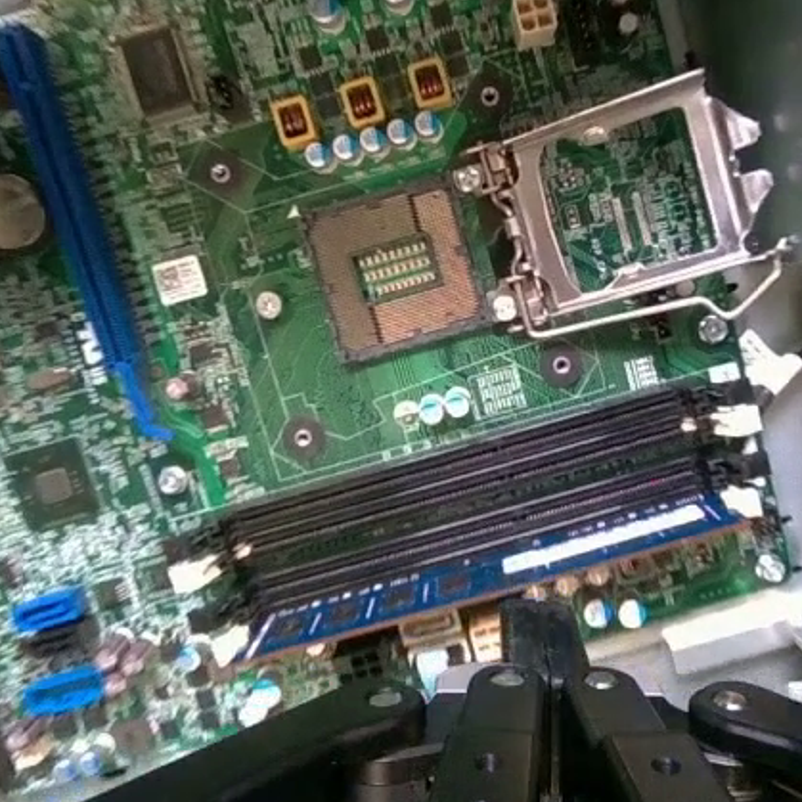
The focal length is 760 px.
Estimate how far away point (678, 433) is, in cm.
20.8
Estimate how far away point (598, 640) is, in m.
0.232
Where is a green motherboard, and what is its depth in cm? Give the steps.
Location: (238, 62)
Edge pixels: (1, 365), (729, 336)
Span in pixels = √((729 − 1)² + (365 − 336)²) = 729 px
Actual span ≈ 20.3 cm
Distance from the camera = focal length × actual span / span in pixels = 760 × 20.3 / 729 = 21.2 cm
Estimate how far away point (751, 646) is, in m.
0.228
